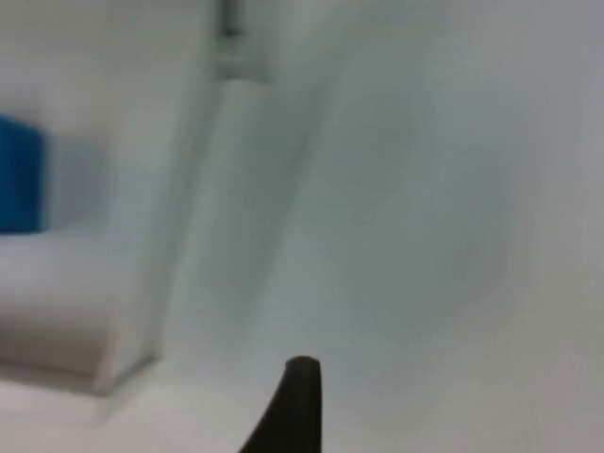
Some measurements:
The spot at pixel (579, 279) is 0 centimetres above the table.
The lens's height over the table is 30 centimetres.
